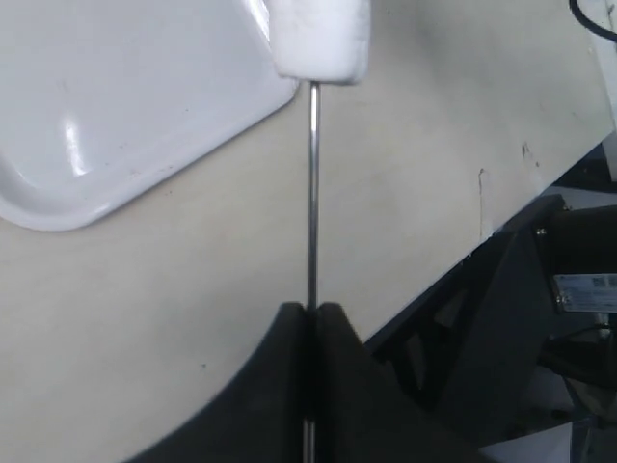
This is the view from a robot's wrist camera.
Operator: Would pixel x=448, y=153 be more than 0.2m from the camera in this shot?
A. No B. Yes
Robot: B
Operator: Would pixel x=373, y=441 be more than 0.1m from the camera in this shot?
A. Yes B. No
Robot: B
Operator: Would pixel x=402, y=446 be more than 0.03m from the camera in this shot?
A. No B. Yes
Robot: B
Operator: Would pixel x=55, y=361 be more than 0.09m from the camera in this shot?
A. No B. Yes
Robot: B
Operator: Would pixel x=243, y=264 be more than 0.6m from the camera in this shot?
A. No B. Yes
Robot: A
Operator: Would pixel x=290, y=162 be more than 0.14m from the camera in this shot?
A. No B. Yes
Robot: B
